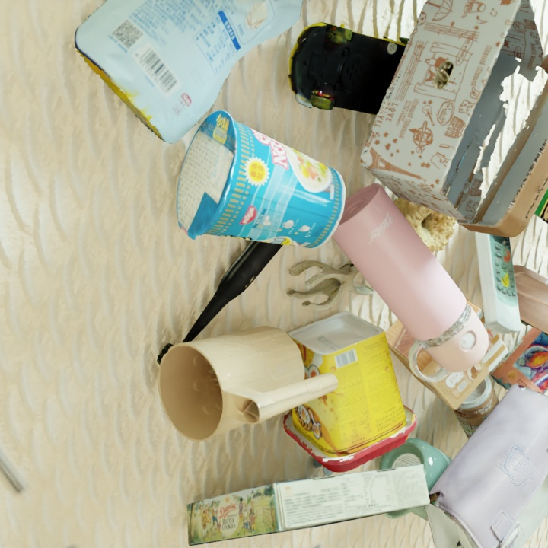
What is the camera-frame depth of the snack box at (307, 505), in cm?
70.6
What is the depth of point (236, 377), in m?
0.565
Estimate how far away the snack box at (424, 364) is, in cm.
78.5
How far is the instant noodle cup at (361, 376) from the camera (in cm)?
70.5
